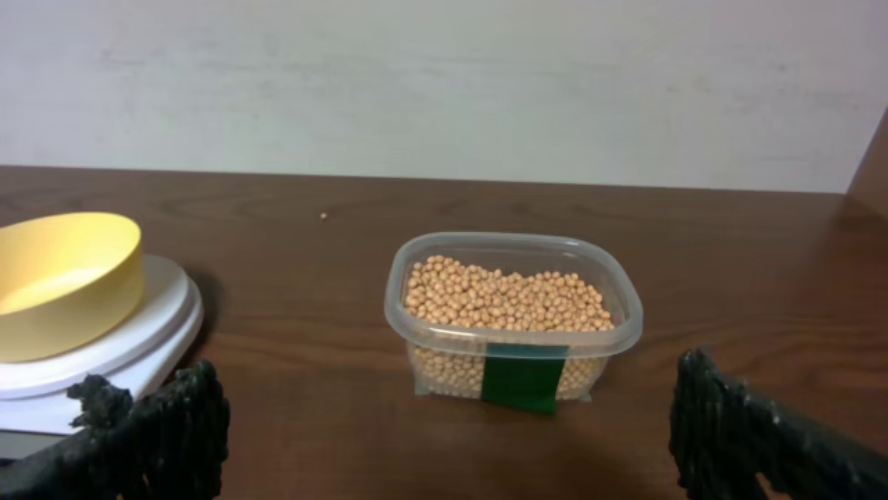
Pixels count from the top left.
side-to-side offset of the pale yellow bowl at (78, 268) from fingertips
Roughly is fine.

0.27 m to the left

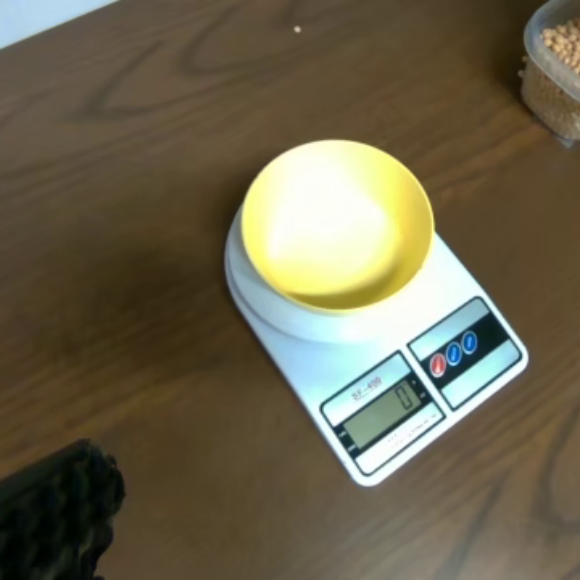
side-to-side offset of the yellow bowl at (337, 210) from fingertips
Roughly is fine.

0.02 m to the left

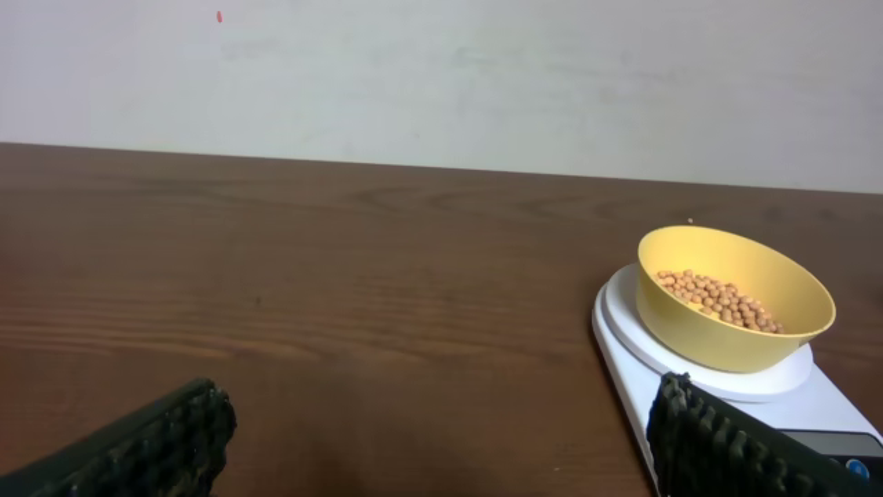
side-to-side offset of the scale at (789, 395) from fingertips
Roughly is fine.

0.23 m to the right

